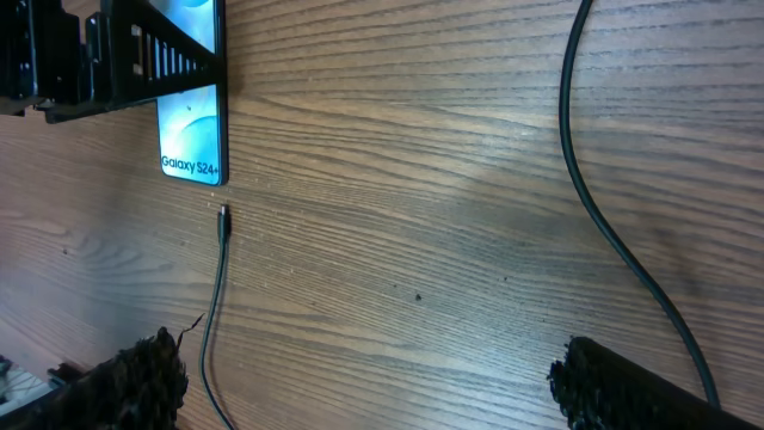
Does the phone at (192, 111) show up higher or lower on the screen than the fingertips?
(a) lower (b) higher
(b)
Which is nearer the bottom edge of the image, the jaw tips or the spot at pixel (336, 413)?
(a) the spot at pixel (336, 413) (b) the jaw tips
(a)
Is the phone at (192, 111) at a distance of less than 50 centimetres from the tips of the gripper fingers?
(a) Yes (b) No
(a)
